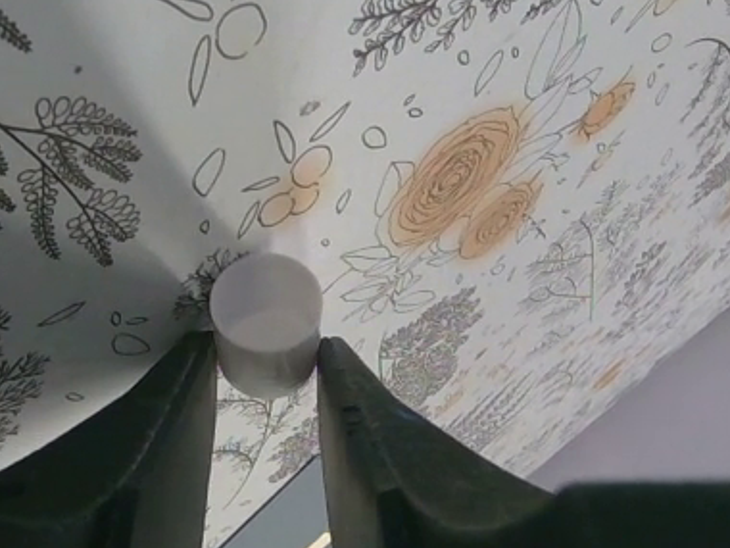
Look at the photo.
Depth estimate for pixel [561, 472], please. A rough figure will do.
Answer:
874 mm.
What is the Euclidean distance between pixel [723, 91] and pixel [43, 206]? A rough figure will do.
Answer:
235 mm.
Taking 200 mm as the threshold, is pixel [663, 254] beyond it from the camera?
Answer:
Yes.
